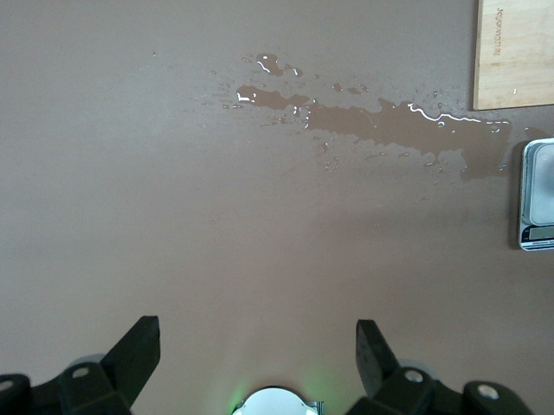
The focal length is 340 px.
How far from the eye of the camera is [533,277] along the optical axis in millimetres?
651

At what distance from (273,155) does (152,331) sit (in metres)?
0.49

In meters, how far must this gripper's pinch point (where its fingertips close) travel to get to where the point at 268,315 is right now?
0.54

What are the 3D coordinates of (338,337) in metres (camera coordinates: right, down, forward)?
(0.122, 0.262, 0.692)

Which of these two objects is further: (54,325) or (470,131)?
(54,325)

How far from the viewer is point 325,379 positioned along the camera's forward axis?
0.71m

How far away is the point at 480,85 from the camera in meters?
0.56

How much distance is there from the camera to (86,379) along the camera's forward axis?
0.11 metres

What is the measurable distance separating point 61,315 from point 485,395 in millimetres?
812

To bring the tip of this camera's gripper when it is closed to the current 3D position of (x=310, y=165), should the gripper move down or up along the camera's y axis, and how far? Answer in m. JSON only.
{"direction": "up", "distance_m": 0.146}

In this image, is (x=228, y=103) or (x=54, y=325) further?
(x=54, y=325)

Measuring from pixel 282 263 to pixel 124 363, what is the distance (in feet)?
1.79

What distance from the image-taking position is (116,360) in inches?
4.58

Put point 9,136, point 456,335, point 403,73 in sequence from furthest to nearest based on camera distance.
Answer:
point 456,335 → point 9,136 → point 403,73

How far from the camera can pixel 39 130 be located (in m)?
0.61

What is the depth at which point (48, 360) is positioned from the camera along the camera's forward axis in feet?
2.38

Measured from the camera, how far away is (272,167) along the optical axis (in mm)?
615

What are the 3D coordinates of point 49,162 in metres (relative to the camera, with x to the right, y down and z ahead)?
(-0.431, -0.092, 0.623)

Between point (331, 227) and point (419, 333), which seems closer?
point (331, 227)

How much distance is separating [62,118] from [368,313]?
2.264ft

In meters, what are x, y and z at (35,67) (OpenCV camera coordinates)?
(-0.428, -0.254, 0.585)

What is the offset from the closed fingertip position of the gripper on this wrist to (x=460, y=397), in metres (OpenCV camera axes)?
(0.066, -0.005, -0.061)

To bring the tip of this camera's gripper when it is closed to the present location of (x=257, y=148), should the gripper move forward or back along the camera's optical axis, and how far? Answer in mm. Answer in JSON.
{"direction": "forward", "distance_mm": 444}

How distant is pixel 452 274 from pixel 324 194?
301 mm

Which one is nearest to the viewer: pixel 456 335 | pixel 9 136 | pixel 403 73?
pixel 403 73

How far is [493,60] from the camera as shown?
0.55 metres

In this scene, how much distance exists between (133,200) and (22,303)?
340mm
